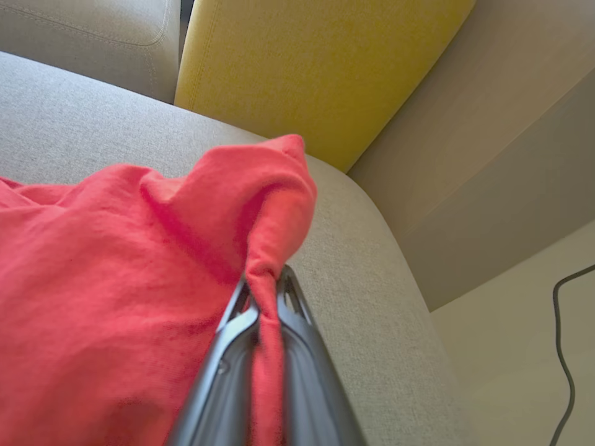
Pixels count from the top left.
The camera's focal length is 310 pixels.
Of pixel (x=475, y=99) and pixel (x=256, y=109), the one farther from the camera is pixel (x=256, y=109).
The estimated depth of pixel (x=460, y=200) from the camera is 15 inches.
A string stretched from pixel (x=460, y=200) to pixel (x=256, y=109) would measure 11 inches.
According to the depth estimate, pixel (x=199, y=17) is 15 inches from the camera.
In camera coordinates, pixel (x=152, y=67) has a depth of 18 inches.
